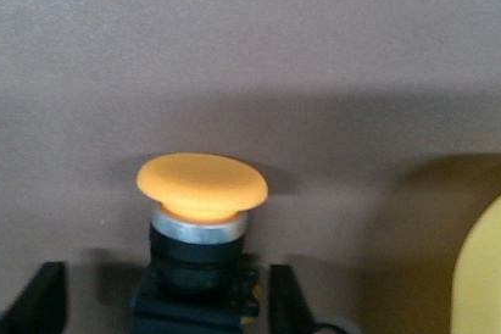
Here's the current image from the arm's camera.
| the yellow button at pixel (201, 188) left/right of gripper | right |
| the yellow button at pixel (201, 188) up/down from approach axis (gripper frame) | up 42 mm |
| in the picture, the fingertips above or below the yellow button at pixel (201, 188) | below |
